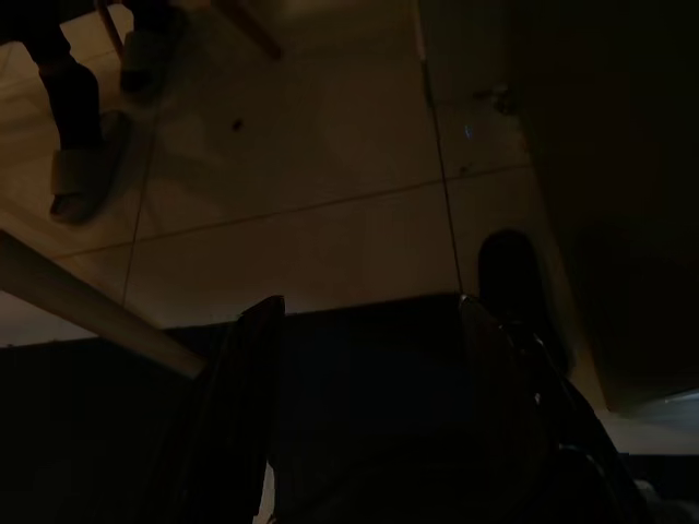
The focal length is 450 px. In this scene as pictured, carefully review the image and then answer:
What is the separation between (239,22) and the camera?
2.440ft

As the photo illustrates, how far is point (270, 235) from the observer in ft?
2.237

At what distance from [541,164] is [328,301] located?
0.327 meters

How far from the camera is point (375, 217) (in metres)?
0.632

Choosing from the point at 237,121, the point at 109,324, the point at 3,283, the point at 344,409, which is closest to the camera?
the point at 3,283

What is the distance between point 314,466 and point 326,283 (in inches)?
9.01

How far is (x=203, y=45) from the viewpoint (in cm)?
89.7

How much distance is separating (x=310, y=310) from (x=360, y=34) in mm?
529

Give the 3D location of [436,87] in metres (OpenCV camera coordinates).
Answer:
(0.126, -0.265, 0.682)

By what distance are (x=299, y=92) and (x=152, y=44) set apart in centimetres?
33.1

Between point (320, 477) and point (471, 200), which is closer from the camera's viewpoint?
point (320, 477)

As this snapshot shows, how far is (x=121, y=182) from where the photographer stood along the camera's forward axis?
2.680 ft

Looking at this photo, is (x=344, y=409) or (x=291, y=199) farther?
(x=291, y=199)

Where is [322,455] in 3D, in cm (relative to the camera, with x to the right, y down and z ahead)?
(-3.5, 21.8, 49.9)

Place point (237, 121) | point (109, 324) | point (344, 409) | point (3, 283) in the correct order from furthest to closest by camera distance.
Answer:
point (237, 121) → point (344, 409) → point (109, 324) → point (3, 283)

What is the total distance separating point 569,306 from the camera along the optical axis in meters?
0.516

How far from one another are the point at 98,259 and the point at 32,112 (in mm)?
456

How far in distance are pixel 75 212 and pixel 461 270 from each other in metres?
0.682

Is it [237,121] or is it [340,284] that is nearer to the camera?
[340,284]

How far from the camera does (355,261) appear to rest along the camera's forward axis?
0.611m

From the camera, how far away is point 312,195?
0.687 meters

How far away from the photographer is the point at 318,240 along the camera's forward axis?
2.113 ft

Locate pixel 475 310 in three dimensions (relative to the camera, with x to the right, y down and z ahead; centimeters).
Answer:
(2.7, 1.1, 10.0)
